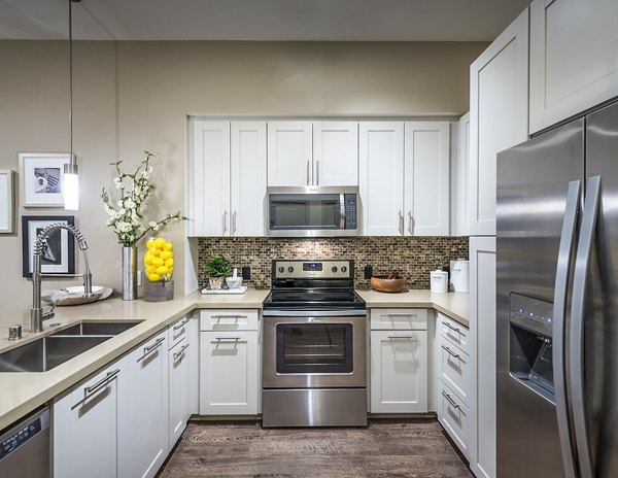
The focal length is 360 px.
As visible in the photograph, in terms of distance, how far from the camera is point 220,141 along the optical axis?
2.84m

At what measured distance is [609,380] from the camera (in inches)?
34.3

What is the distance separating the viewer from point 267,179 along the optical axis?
2.84m

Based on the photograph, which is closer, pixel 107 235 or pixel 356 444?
pixel 356 444

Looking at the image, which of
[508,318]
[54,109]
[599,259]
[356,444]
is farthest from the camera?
[54,109]

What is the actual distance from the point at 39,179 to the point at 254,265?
1760 millimetres

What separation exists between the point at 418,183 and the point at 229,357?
1.93 meters

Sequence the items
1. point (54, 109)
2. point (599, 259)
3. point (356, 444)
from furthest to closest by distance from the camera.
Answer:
point (54, 109) → point (356, 444) → point (599, 259)

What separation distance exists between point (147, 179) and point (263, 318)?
1.38m

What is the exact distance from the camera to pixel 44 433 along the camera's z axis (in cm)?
110

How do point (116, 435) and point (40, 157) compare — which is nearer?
point (116, 435)

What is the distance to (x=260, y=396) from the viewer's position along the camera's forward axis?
8.39ft

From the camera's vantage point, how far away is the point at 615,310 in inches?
34.0

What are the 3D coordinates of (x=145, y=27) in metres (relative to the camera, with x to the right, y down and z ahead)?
(-1.18, -1.53, 2.62)

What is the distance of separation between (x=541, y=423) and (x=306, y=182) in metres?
2.11

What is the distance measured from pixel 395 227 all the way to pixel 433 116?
0.94 m

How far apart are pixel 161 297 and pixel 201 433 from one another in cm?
97

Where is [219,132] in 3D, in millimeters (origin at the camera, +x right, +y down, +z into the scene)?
(-698, -836, 2838)

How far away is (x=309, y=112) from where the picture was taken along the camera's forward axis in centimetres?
283

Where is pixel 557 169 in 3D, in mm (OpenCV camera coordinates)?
(733, -205, 1067)

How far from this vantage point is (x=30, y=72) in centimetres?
275

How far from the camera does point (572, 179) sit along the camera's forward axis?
101 cm

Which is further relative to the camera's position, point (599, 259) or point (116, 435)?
point (116, 435)
